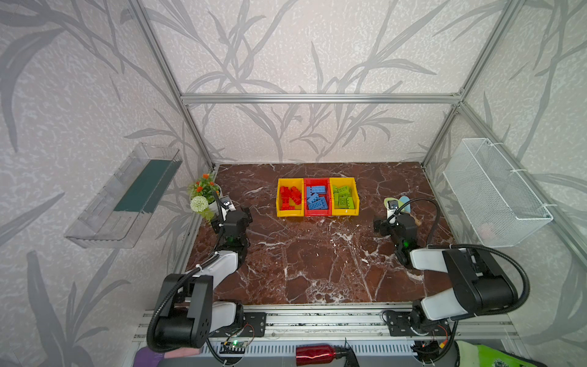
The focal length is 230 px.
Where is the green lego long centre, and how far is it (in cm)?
(340, 201), 104.4 cm
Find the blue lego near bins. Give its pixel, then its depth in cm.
(314, 189), 107.9 cm
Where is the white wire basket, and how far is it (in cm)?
(506, 211), 62.6 cm
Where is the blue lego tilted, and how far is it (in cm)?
(315, 202), 103.6 cm
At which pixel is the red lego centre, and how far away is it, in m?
(286, 193), 1.040 m
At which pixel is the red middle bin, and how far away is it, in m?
(309, 182), 1.112 m
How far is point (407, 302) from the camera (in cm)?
80.1
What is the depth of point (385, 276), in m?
0.85
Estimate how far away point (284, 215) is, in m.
1.00
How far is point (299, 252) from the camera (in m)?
0.92
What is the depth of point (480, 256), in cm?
48.9
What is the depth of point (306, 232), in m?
0.97
